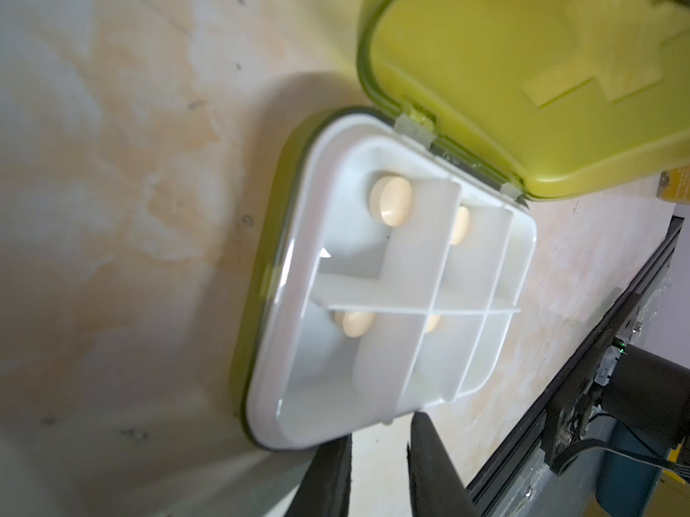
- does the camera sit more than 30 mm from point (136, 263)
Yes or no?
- Yes
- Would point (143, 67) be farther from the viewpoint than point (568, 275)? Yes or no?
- No
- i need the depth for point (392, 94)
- Estimated at 67 mm.
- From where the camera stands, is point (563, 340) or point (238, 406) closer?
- Point (238, 406).
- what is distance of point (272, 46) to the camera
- Its depth is about 57 mm.
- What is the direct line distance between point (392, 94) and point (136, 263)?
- Estimated: 57 mm.
